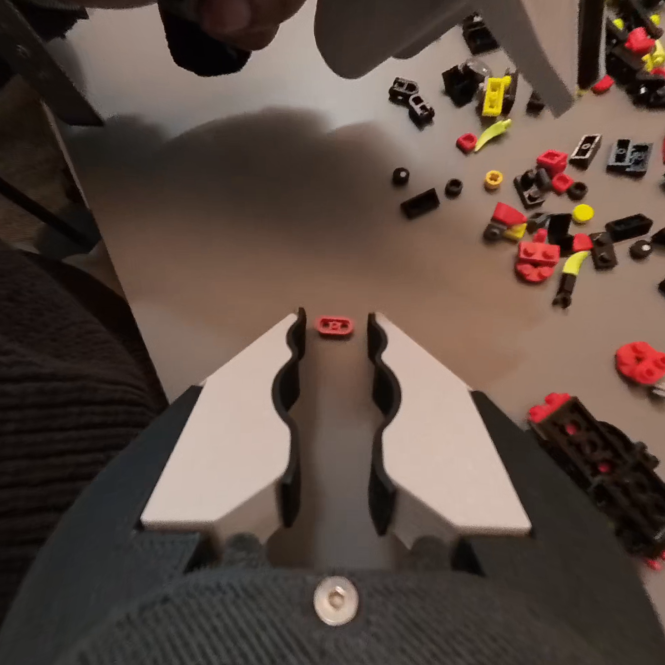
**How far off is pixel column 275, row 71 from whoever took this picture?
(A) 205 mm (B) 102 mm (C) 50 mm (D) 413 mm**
A

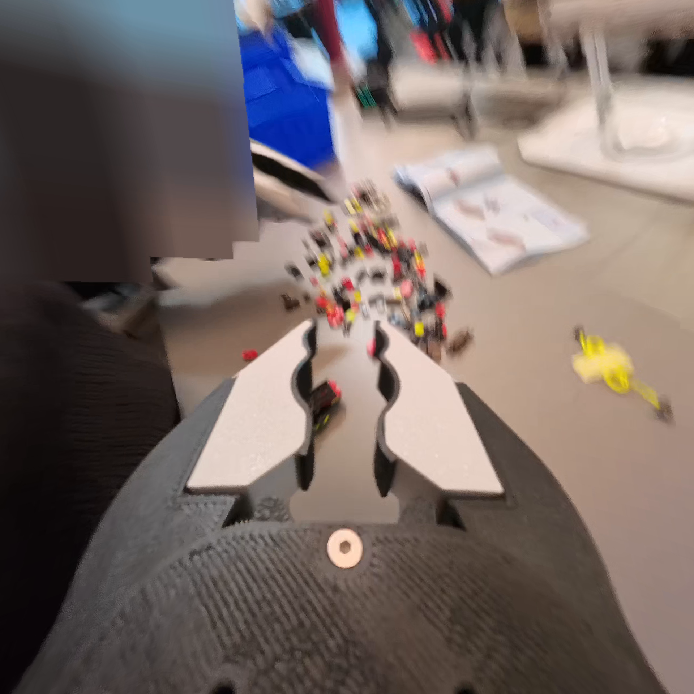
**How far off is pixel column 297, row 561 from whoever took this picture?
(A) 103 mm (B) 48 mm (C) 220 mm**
B

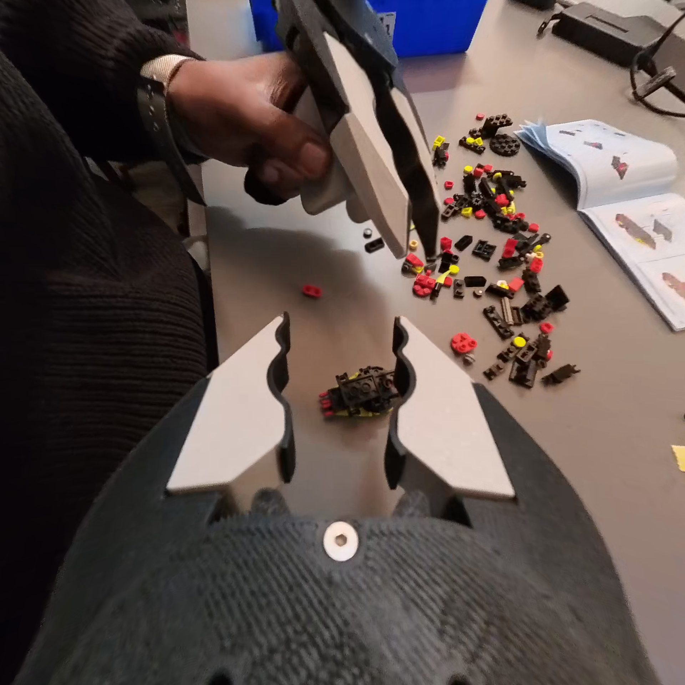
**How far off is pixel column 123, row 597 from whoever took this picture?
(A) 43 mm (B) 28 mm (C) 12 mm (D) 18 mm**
A

